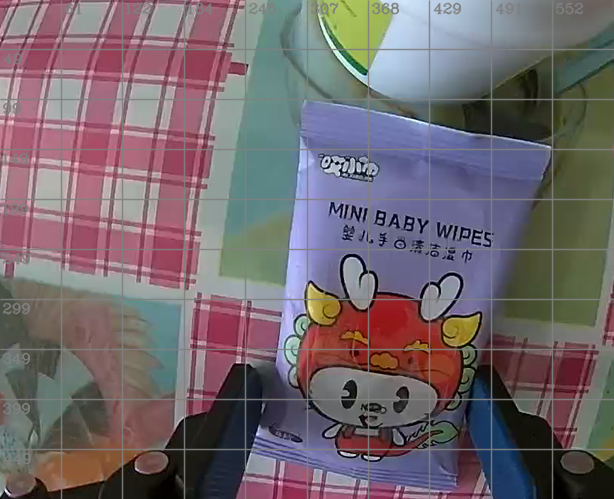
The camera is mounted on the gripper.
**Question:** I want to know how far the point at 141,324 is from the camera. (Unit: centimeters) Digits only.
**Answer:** 12.2

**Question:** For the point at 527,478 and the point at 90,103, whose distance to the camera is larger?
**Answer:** point at 90,103

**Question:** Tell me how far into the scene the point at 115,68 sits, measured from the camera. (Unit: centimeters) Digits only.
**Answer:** 11.6

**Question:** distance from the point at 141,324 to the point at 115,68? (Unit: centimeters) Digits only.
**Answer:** 7.3

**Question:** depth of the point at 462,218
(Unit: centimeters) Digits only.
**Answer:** 10.2

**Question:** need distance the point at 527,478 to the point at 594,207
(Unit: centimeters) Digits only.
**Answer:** 8.7

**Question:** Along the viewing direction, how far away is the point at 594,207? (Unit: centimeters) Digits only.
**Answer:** 11.7

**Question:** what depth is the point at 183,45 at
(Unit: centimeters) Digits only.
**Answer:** 11.6

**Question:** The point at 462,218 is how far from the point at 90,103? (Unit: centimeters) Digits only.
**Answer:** 10.5

